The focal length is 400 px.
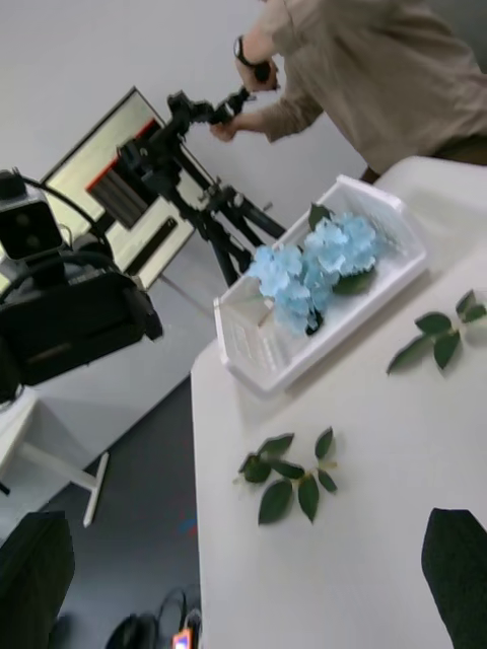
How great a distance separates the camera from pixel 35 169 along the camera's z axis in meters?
2.045

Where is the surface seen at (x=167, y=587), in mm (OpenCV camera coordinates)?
(-312, 1163, 1752)

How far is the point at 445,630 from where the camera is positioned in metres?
0.329

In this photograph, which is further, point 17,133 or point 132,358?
point 132,358

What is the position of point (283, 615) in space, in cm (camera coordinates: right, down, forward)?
(5.1, 32.4, 44.1)

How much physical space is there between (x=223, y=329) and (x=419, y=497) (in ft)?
1.428

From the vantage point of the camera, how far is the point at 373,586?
0.389m

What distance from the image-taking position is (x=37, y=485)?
3.253 meters

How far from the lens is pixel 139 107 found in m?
1.752

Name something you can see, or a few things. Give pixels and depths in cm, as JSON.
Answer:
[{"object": "blue flowers", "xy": [311, 263], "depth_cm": 70.0}]

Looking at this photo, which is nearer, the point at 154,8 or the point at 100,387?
the point at 154,8

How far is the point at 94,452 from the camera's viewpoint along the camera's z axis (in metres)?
3.162

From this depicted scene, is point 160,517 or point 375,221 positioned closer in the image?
point 375,221

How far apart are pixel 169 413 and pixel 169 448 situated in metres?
0.343

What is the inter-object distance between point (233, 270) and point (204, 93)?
137.5cm

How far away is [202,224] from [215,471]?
1.975 ft

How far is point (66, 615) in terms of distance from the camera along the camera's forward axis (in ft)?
7.201

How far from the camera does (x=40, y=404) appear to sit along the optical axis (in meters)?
2.834
